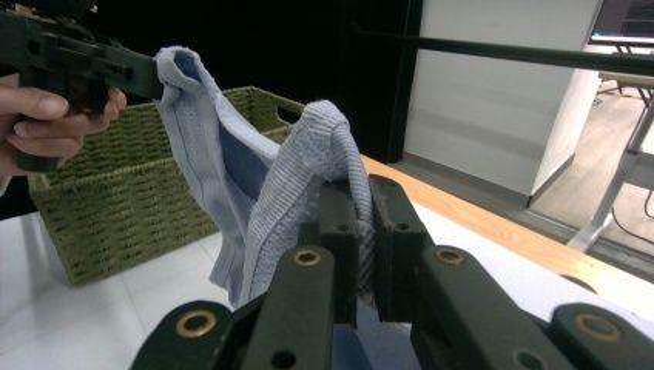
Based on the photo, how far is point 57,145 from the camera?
0.25m

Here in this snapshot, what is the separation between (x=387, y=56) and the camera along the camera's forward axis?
1.42 meters

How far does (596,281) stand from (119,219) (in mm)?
566

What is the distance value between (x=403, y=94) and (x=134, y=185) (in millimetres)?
1723

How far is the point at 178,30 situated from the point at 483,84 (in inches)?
53.56

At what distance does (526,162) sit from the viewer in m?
1.60

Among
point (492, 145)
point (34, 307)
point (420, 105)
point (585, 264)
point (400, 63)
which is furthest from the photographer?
point (420, 105)

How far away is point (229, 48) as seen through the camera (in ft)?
4.17

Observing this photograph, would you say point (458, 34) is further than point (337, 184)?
Yes

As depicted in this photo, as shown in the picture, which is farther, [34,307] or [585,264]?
[585,264]

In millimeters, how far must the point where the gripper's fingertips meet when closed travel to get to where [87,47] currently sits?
204

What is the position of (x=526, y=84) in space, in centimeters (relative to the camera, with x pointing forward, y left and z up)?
(149.1, -89.7, 44.9)

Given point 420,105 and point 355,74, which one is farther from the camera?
point 420,105

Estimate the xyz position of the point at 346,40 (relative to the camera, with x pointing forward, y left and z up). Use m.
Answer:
(1.510, -0.090, 0.647)

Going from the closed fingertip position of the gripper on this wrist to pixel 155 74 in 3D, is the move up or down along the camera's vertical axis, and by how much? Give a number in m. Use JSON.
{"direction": "up", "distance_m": 0.074}

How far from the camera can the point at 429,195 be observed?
1.917 feet

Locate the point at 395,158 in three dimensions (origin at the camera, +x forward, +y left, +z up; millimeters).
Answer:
(2055, -424, 160)

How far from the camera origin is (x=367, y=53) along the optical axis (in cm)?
148.8

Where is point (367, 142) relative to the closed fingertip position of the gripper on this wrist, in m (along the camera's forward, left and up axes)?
(1.550, -0.197, 0.212)

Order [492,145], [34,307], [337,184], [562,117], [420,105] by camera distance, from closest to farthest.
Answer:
[337,184] → [34,307] → [562,117] → [492,145] → [420,105]

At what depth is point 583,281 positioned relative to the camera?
1.342 feet

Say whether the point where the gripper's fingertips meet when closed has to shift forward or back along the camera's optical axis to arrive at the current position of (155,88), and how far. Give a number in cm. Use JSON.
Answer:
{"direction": "forward", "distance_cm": 9.4}

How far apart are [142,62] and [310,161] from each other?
0.17m

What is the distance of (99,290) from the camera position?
36.2 cm

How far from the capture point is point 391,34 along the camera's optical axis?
130.1 centimetres

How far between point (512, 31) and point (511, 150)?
0.54 meters

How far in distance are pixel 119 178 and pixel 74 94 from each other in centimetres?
11.9
